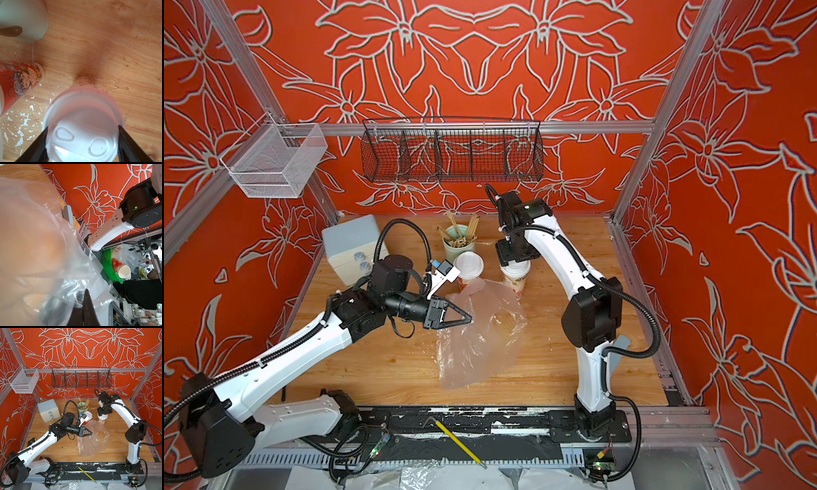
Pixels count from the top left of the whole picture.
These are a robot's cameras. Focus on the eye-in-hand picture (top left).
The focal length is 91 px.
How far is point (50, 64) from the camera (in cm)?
25.3
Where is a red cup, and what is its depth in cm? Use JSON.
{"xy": [20, 78], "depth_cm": 14.7}
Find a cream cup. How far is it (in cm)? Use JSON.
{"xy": [80, 130], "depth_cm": 8.4}
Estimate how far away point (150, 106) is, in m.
0.289
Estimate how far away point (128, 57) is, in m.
0.257
